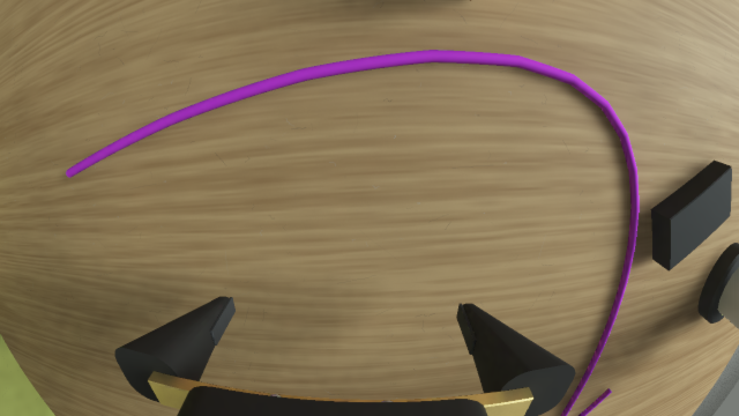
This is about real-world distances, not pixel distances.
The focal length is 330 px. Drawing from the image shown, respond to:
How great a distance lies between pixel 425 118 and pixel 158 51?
5.83 inches

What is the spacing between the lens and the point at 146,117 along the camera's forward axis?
5.89 inches

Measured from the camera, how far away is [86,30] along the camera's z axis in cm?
12.8

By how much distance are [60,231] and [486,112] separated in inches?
11.97

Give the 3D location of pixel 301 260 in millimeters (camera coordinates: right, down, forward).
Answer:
(-38, 29, 178)

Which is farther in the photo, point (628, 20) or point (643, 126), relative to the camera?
point (643, 126)

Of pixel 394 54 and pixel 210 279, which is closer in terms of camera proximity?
pixel 394 54

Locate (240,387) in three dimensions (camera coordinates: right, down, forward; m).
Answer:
(-0.101, 0.140, 0.216)

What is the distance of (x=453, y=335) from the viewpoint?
19.8 centimetres

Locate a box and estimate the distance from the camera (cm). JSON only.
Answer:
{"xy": [691, 214], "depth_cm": 15.0}

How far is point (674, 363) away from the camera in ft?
0.78

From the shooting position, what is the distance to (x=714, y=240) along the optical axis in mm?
183

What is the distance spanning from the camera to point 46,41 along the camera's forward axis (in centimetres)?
12.6

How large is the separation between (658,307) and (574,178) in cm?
18.0

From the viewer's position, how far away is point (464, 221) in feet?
0.56

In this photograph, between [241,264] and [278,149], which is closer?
[278,149]

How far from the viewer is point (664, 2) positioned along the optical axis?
124 mm

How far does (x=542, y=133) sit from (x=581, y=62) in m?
0.05
